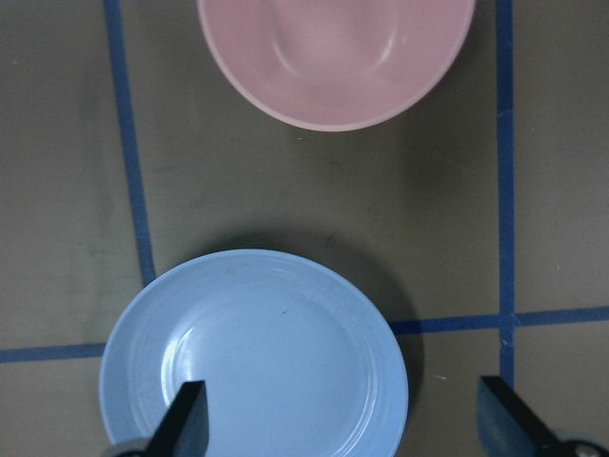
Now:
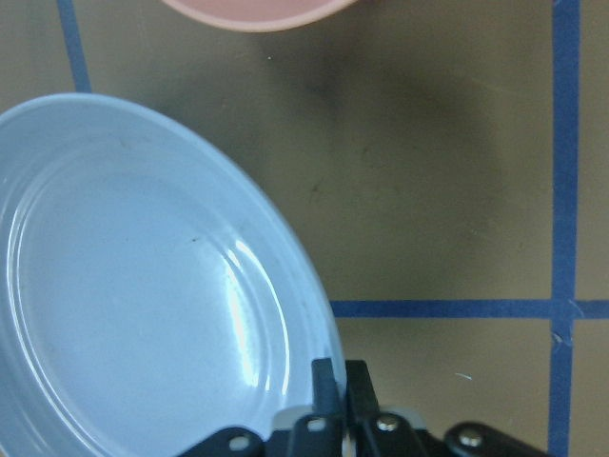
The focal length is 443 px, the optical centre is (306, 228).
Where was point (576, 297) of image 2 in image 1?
[515, 311]
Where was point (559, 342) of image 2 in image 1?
[505, 344]
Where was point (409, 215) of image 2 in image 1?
[401, 256]
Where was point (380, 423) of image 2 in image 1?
on the gripper
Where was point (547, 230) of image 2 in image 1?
[495, 265]
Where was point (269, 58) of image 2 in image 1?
[297, 138]
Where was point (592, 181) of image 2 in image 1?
[523, 231]
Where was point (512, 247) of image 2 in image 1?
[473, 277]
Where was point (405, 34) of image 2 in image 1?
[400, 128]
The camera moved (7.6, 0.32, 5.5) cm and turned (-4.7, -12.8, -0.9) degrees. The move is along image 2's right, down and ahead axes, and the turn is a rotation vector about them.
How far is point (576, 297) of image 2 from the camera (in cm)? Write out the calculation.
Same point in image 1: (515, 311)
Lens distortion: small
Corrected for the turn = (515, 311) rotated by (4.7, 12.8, 0.9) degrees = (647, 288)
Shift in x = 647 − 576 = 71 px
Pixels from centre = 647 − 306 = 341 px
Depth = (focal length × move right − pixels from centre × move ahead) / shift = (443 × 7.6 − 341 × 5.5) / 71 = (3366.8 − 1875.5) / 71 = 1491.3 / 71 = 21.0 cm
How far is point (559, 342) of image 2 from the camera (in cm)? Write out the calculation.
Same point in image 1: (505, 344)
Lens distortion: small
Corrected for the turn = (505, 344) rotated by (4.7, 12.8, 0.9) degrees = (632, 323)
Shift in x = 632 − 559 = 73 px
Pixels from centre = 632 − 306 = 326 px
Depth = (focal length × move right − pixels from centre × move ahead) / shift = (443 × 7.6 − 326 × 5.5) / 73 = (3366.8 − 1793) / 73 = 1573.8 / 73 = 21.6 cm
